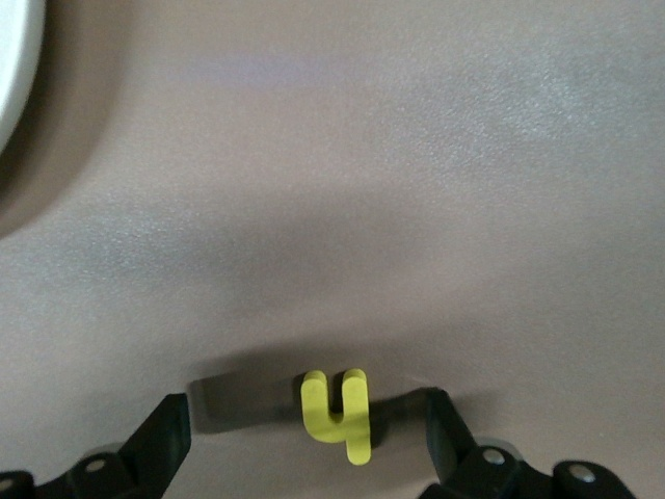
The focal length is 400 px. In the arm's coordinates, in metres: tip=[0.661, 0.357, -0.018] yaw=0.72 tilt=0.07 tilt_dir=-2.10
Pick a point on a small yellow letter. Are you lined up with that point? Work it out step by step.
Small yellow letter: pixel (356, 421)
Where the gripper would land: (308, 397)
Error right in the picture ≈ 0.020 m
Error up in the picture ≈ 0.003 m
Picture right, in the arm's axes = (cos(yaw), sin(yaw)) = (cos(0.72), sin(0.72)) = (0.752, 0.659)
Picture up, in the arm's axes = (-sin(yaw), cos(yaw)) = (-0.659, 0.752)
Move = error right × picture right + error up × picture up = 0.020 × (0.752, 0.659) + 0.003 × (-0.659, 0.752) = (0.013, 0.015) m
New position = tip + move = (0.661, 0.357) + (0.013, 0.015) = (0.674, 0.372) m
Distance to move = √(0.013² + 0.015²) = 0.01985 m
Lined up (within 0.02 m)? 0.01985 < 0.02, so yes
